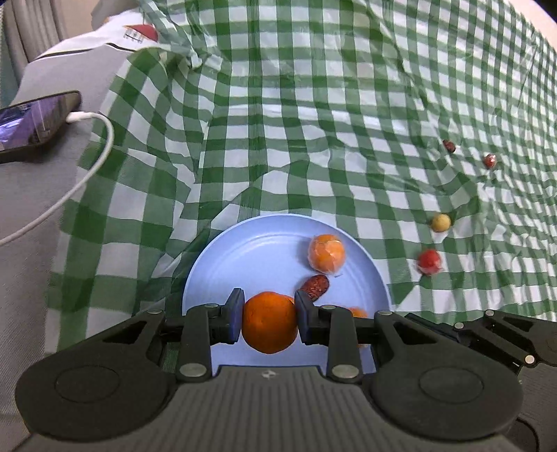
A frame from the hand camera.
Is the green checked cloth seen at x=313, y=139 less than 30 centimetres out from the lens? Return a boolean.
False

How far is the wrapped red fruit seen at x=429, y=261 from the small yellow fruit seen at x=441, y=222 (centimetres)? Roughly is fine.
8 centimetres

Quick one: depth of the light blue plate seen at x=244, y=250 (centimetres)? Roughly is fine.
26 centimetres

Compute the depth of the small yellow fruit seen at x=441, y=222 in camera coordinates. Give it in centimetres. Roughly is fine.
31 centimetres

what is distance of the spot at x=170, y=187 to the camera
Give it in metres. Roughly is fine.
0.24 metres

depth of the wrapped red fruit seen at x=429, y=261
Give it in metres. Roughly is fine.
0.27 metres

